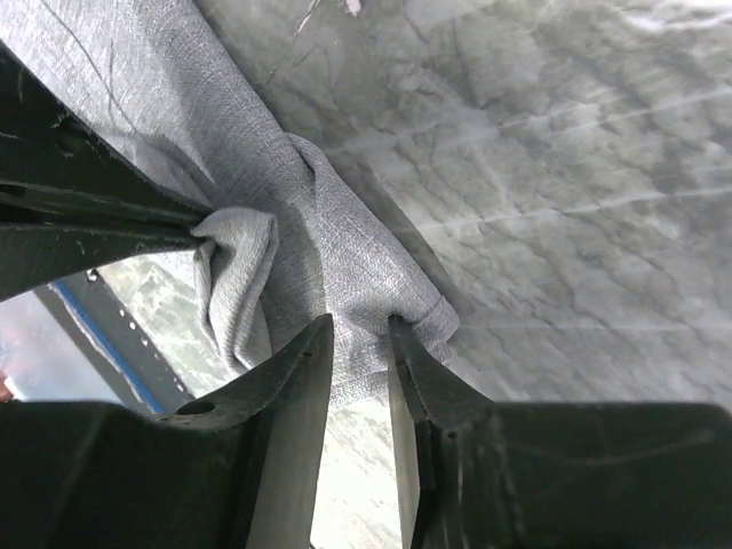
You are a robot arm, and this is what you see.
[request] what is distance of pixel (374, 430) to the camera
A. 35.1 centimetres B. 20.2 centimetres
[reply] B.
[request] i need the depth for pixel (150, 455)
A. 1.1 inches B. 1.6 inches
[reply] B.
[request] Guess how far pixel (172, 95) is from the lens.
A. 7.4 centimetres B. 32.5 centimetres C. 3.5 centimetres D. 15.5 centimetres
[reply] D.
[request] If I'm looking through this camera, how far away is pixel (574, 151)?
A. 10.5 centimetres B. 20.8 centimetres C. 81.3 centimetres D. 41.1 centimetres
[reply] A.
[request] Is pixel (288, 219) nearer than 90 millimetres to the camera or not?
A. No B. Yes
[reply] A.
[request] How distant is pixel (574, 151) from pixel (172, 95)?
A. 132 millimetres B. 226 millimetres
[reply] A.
